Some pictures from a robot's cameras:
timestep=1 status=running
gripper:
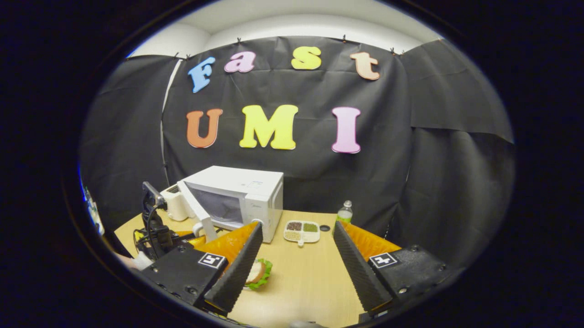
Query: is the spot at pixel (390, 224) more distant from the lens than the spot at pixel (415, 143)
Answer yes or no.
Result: yes
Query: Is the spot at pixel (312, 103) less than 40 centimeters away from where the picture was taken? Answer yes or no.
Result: no
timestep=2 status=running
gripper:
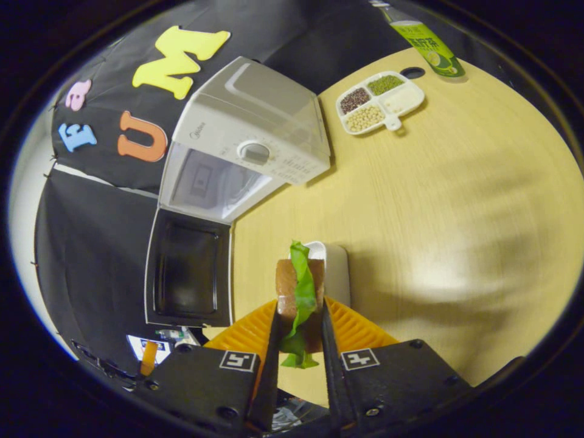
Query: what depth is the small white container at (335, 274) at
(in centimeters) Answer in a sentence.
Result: The estimated depth of the small white container at (335, 274) from the camera is 19.9 centimeters.
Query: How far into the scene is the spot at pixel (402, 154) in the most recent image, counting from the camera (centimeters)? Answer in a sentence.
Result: In camera coordinates, the spot at pixel (402, 154) in the most recent image has a depth of 21.0 centimeters.
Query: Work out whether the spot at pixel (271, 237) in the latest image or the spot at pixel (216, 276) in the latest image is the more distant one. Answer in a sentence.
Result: Between the spot at pixel (216, 276) in the latest image and the spot at pixel (271, 237) in the latest image, the one that lies farther from the camera is the spot at pixel (216, 276) in the latest image.
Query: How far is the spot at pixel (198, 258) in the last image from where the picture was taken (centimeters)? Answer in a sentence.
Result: The depth at the spot at pixel (198, 258) in the last image is 48.7 centimeters.
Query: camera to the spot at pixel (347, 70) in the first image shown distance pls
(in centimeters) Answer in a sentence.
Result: Relative to the camera, the spot at pixel (347, 70) in the first image shown sits at a depth of 66.6 centimeters.
